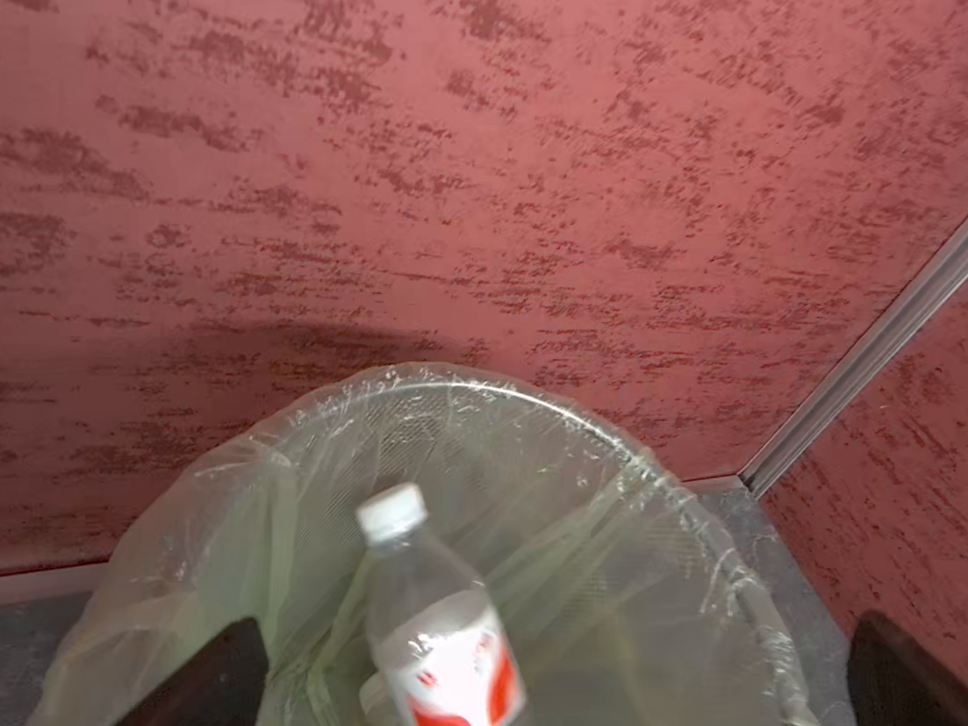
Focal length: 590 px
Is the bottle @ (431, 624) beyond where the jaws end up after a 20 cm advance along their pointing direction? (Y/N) N
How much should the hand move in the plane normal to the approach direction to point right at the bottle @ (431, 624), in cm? left 5.4 cm, down 14.8 cm
